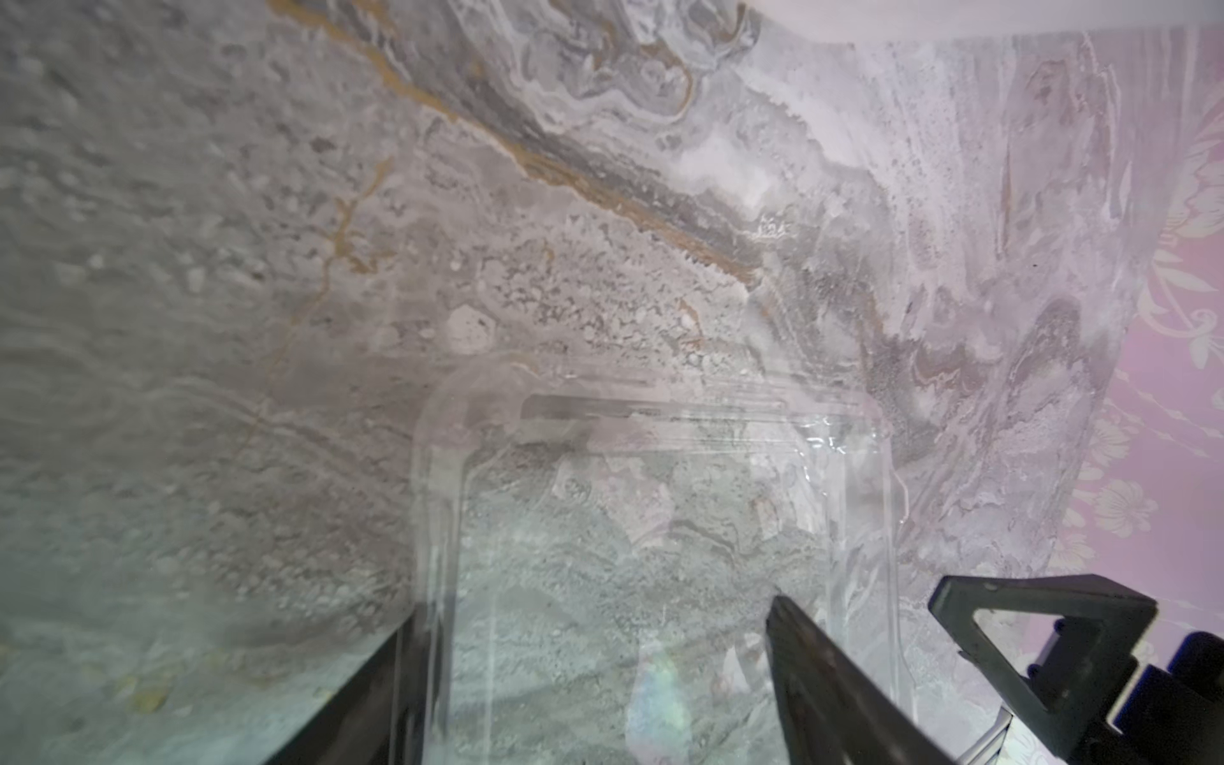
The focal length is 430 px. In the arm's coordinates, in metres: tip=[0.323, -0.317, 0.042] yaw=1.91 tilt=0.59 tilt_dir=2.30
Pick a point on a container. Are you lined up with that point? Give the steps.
Container: pixel (626, 503)
Spot straight below the gripper: (555, 550)
Offset right in the image ≈ 0.024 m
Offset up in the image ≈ 0.007 m
Image right, in the arm's axes = (cos(yaw), sin(yaw)) = (cos(1.91), sin(1.91)) = (-0.333, 0.943)
Image up, in the arm's axes = (-sin(yaw), cos(yaw)) = (-0.943, -0.333)
Move = offset right × image right + offset up × image up = 0.024 × (-0.333, 0.943) + 0.007 × (-0.943, -0.333) = (-0.015, 0.020) m
Target = tip + move = (0.323, -0.317) + (-0.015, 0.020) = (0.308, -0.297) m
Length of the move = √((-0.015)² + 0.020²) = 0.025 m
Lined up (within 0.02 m)? 0.025 ≥ 0.02, so no
